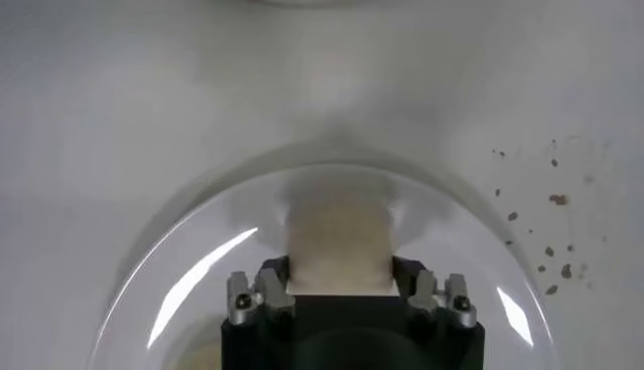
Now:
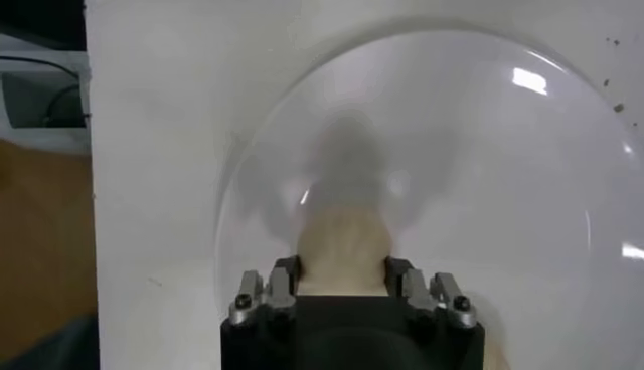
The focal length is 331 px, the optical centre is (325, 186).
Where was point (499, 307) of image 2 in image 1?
out of view
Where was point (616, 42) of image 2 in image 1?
[502, 154]
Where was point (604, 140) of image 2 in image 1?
[497, 255]
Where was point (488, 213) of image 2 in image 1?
hidden
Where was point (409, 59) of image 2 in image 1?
[291, 190]
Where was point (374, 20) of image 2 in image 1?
[262, 147]
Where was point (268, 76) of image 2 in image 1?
[156, 209]
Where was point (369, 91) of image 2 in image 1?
[254, 224]
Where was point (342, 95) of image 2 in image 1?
[225, 229]
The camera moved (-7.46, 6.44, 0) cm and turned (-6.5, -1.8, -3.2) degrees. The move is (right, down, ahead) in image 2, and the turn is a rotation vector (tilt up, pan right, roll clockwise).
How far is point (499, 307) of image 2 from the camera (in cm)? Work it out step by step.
In image 1: out of view, so can't triangulate
Estimated depth ≈ 25.7 cm
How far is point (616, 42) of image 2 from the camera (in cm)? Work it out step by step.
In image 1: (502, 154)
Lens distortion: small
Without the rotation = (502, 154) rotated by (6.5, 1.8, 3.2) degrees = (521, 125)
Parallax in x = 521 − 616 = -95 px
Pixels from centre = 521 − 325 = 196 px
Depth = (focal length × move right − pixels from centre × move ahead) / parallax = (331 × (-7.46) − 196 × 0) / (-95) = (-2469.26 − 0) / (-95) = -2469.26 / (-95) = 26.0 cm
